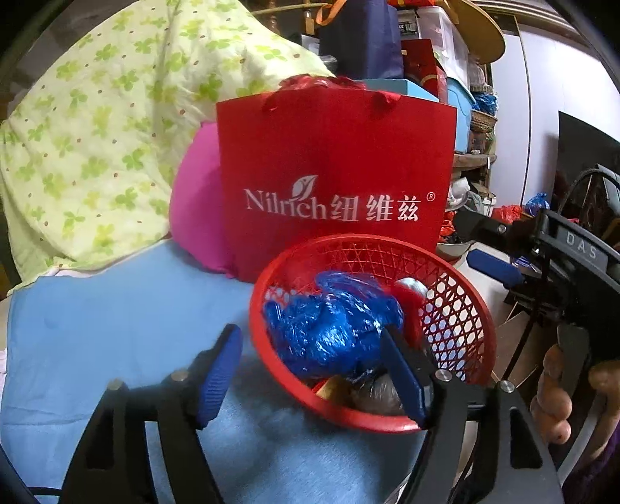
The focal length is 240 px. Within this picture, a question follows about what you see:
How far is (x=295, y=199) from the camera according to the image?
0.999 feet

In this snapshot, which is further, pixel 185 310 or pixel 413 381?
pixel 185 310

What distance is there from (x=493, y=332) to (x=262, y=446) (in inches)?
10.29

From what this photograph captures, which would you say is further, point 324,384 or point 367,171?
point 367,171

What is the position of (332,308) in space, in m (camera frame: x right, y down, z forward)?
(0.016, 0.028, 0.158)

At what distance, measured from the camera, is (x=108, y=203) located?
0.64 m

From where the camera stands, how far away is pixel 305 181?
284mm

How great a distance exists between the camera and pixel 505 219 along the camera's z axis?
53.99 inches

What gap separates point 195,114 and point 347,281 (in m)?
0.76

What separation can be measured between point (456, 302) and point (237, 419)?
0.971 ft

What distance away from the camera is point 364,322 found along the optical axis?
0.15 meters

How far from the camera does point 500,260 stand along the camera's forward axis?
0.16 metres

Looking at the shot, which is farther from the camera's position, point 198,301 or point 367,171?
point 198,301

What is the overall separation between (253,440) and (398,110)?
0.40m

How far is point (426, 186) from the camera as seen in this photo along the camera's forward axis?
278mm

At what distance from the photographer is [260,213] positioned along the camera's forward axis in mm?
343

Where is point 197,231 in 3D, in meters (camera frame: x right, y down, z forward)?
(-0.233, -0.073, 0.457)
